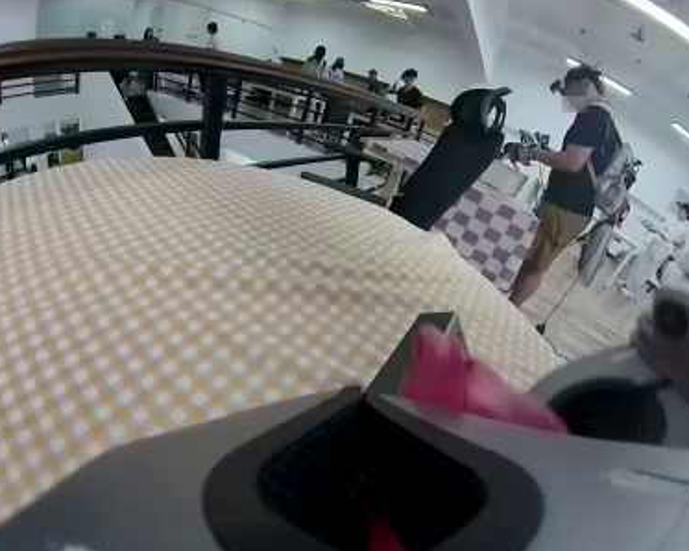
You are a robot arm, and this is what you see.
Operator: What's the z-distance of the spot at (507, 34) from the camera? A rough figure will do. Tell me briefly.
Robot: 430 cm or so.
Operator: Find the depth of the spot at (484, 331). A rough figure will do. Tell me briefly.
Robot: Looks like 37 cm.
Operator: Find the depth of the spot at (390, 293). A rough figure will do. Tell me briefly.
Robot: Estimated at 37 cm.
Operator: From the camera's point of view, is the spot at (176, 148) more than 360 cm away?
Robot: Yes
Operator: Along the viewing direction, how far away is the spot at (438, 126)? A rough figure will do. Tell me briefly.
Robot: Its depth is about 590 cm.
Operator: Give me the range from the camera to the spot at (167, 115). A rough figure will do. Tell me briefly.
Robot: I'd say 513 cm.
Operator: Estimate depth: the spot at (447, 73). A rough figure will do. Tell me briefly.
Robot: About 526 cm.
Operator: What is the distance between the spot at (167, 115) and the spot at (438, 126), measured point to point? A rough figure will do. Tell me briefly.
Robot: Straight line: 634 cm.
